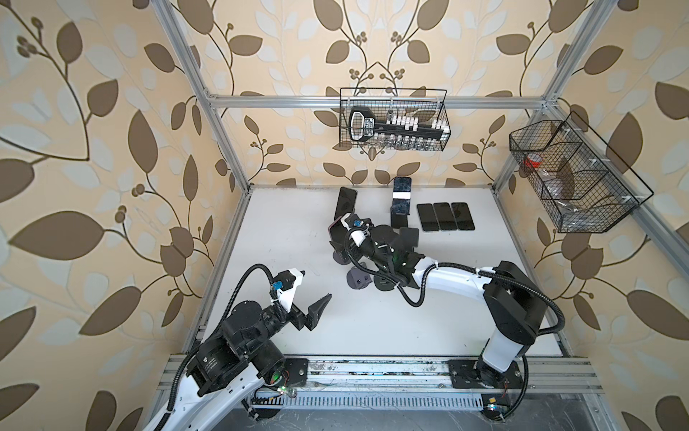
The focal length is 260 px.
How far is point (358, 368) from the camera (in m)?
0.766
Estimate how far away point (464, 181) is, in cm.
124.8
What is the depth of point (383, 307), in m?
0.895
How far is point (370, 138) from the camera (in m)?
0.898
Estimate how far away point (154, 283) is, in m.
0.721
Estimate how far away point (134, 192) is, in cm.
66.0
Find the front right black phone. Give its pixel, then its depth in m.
(427, 214), 1.129 m
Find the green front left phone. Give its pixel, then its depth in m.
(445, 219), 1.105 m
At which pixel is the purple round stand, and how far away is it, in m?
(338, 257), 0.995 m
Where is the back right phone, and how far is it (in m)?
(402, 185), 1.030 m
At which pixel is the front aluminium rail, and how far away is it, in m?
(333, 384), 0.738 m
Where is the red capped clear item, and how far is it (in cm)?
(533, 161), 89.2 cm
